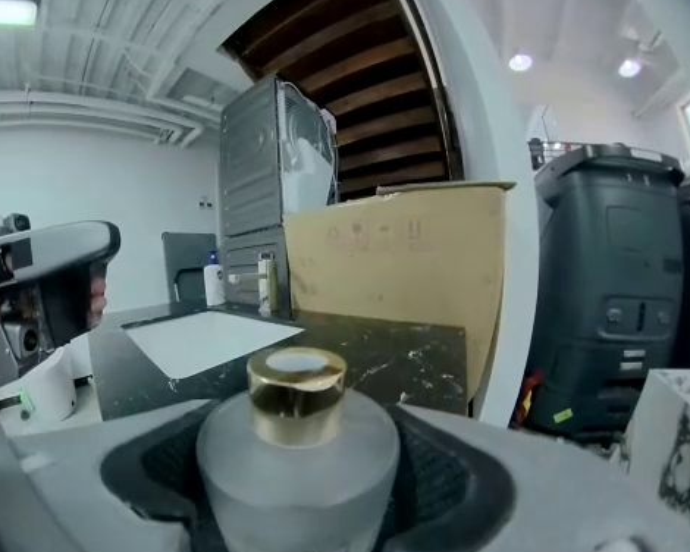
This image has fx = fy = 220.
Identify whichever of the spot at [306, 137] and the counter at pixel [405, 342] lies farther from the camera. spot at [306, 137]
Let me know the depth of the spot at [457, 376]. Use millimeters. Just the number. 241
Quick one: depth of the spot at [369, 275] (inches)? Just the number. 19.6
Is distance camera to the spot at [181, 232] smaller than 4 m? Yep
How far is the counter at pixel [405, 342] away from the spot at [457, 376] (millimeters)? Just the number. 121
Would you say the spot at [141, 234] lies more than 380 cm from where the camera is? Nope
